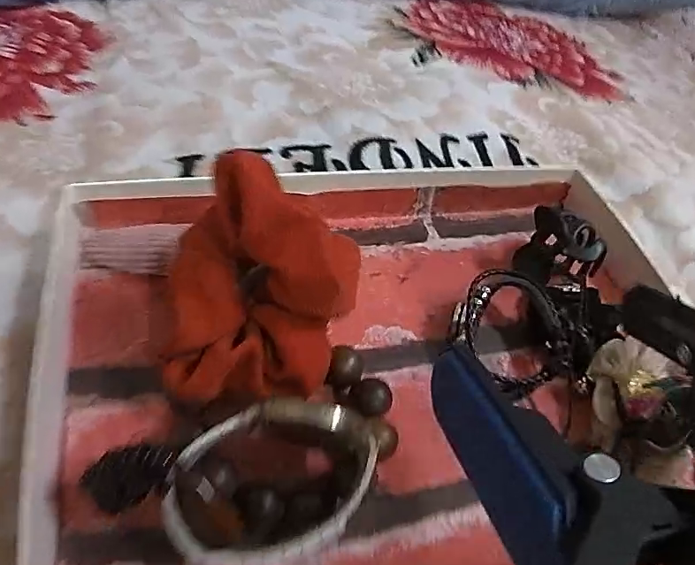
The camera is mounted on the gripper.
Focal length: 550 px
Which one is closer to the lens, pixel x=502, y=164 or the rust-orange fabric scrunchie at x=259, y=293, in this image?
the rust-orange fabric scrunchie at x=259, y=293

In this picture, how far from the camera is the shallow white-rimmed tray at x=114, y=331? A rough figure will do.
24 centimeters

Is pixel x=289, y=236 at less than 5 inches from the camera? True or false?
false

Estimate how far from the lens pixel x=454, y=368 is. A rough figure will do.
12 centimeters

